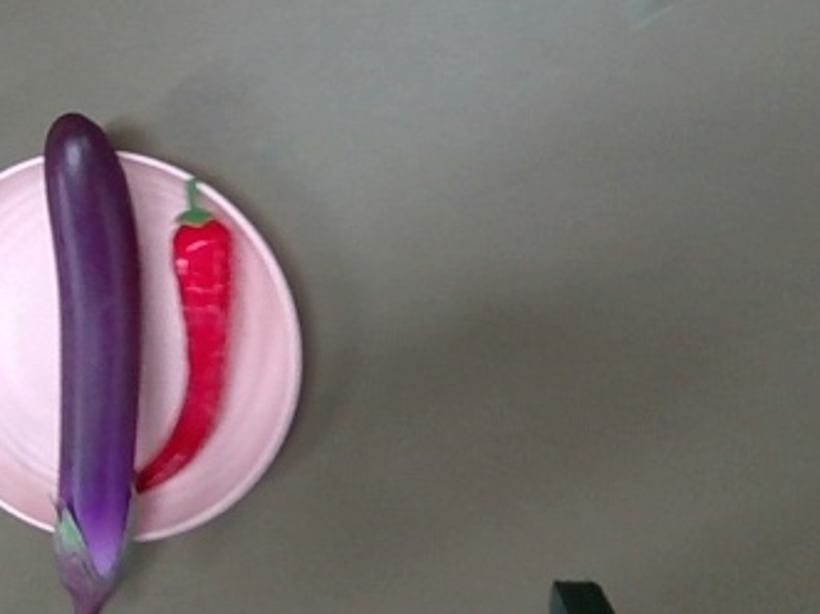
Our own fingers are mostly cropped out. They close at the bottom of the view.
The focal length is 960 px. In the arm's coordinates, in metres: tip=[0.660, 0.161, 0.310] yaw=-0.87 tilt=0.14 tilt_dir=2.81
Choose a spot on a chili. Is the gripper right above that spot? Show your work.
Chili: pixel (199, 350)
Spot straight below the gripper: (388, 259)
Gap right in the image ≈ -0.090 m
Gap up in the image ≈ -0.040 m
Image right, in the arm's axes = (cos(yaw), sin(yaw)) = (cos(-0.87), sin(-0.87)) = (0.645, -0.764)
Image up, in the arm's axes = (-sin(yaw), cos(yaw)) = (0.764, 0.645)
Move = gap right × image right + gap up × image up = -0.090 × (0.645, -0.764) + (-0.040) × (0.764, 0.645) = (-0.089, 0.043) m
Target = tip + move = (0.660, 0.161) + (-0.089, 0.043) = (0.571, 0.204) m
Length of the move = √((-0.089)² + 0.043²) = 0.099 m
Lined up (within 0.02 m)? 0.099 ≥ 0.02, so no
